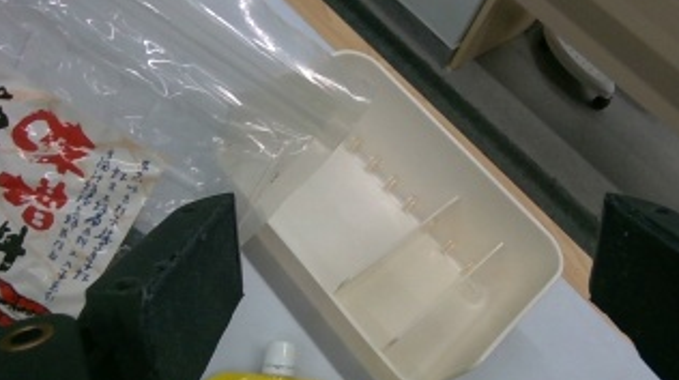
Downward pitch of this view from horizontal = 50 deg
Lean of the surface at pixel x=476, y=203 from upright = 3 deg
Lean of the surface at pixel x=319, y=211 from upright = 86 deg
